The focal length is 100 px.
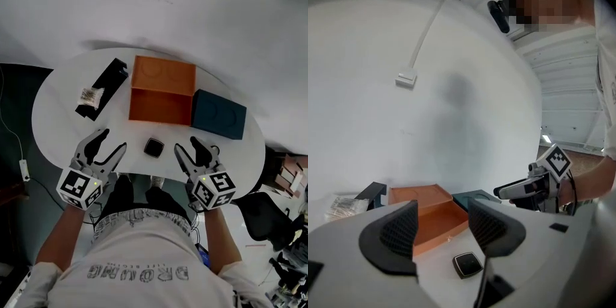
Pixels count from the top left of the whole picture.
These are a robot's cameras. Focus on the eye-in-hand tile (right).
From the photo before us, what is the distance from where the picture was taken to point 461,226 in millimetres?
303

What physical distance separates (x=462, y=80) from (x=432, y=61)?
211mm

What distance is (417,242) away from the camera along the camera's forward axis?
0.22 metres

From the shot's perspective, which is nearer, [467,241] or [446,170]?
[467,241]

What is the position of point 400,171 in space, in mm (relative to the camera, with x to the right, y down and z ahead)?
(-296, 91, 429)

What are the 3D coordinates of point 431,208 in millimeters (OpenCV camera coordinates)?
(-112, 213, 349)

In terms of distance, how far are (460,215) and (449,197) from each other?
0.293 feet

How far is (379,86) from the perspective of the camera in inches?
11.70

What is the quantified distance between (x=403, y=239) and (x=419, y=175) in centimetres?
45.6

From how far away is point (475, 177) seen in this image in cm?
73.9

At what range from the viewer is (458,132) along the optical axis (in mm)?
583

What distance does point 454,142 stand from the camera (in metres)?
0.58

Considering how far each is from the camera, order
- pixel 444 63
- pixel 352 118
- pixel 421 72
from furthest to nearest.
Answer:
pixel 444 63, pixel 421 72, pixel 352 118

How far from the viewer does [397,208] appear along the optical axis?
0.08 metres

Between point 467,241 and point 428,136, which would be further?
point 428,136

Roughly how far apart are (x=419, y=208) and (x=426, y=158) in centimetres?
26.1

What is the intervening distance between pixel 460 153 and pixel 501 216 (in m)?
0.55

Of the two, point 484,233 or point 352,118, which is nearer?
point 484,233

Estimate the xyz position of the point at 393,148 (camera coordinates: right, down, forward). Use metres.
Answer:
(-0.311, -0.024, 0.391)

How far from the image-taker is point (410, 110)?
1.326ft

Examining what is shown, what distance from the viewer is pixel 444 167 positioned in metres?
0.57

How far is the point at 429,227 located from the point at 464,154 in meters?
0.45

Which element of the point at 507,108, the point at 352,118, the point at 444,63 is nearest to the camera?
the point at 352,118
